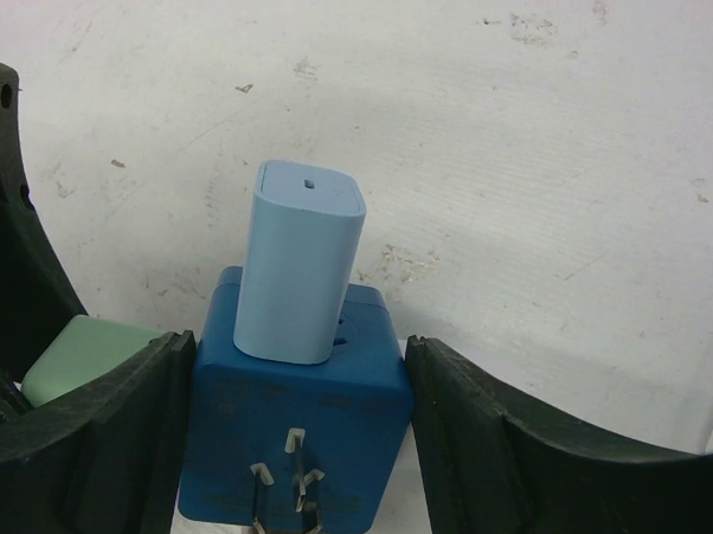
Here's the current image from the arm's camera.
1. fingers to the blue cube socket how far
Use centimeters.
2.4 cm
